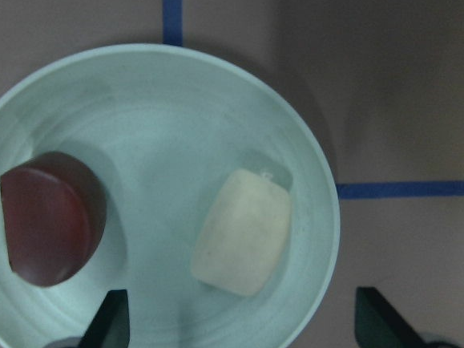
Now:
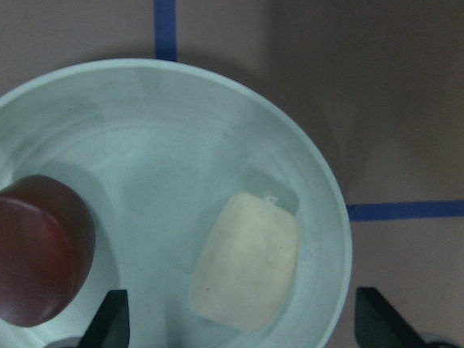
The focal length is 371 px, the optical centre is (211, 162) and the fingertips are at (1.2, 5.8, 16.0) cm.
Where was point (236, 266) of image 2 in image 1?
[235, 233]
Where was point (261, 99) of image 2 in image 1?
[259, 82]
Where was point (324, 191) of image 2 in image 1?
[316, 170]
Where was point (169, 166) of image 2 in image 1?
[174, 144]
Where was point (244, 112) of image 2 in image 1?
[244, 95]
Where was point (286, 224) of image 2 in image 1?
[280, 197]
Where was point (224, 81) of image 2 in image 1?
[226, 65]
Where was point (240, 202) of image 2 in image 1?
[239, 177]
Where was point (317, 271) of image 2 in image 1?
[309, 243]
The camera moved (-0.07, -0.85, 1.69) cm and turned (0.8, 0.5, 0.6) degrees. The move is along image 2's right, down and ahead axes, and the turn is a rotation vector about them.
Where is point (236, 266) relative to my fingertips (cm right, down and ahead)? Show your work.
Same point in image 1: (235, 233)
Lens distortion: small
Without the rotation = (235, 233) rotated by (-0.8, -0.5, -0.6) degrees = (233, 238)
Shift in y = 238 - 266 = -28 px
Pixels from centre = 238 - 162 = 76 px
Depth = (focal length * move down - pixels from centre * move ahead) / shift = (371 * (-0.85) - 76 * 1.69) / (-28) = (-315.35 - 128.44) / (-28) = -443.79 / (-28) = 15.8 cm
Right of the camera = (x - centre x) * depth / focal length = (236 - 211) * 15.8 / 371 = 1.1 cm
Down from the camera = (y - centre y) * depth / focal length = (266 - 162) * 15.8 / 371 = 4.4 cm
From the fingertips = (right, down, depth) - fingertips = (1.1, 4.4, 15.8) - (1.2, 5.8, 16.0) = (-0.1, -1.4, -0.2) cm
Between the fingers? maybe
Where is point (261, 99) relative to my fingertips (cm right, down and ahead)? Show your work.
Same point in image 1: (259, 82)
Lens distortion: small
Without the rotation = (259, 82) rotated by (-0.8, -0.5, -0.6) degrees = (255, 87)
Shift in y = 87 - 99 = -12 px
Pixels from centre = 87 - 162 = -75 px
Depth = (focal length * move down - pixels from centre * move ahead) / shift = (371 * (-0.85) - (-75) * 1.69) / (-12) = (-315.35 - (-126.75)) / (-12) = -188.6 / (-12) = 15.7 cm
Right of the camera = (x - centre x) * depth / focal length = (261 - 211) * 15.7 / 371 = 2.1 cm
Down from the camera = (y - centre y) * depth / focal length = (99 - 162) * 15.7 / 371 = -2.7 cm
From the fingertips = (right, down, depth) - fingertips = (2.1, -2.7, 15.7) - (1.2, 5.8, 16.0) = (0.9, -8.5, -0.3) cm
Between the fingers? no
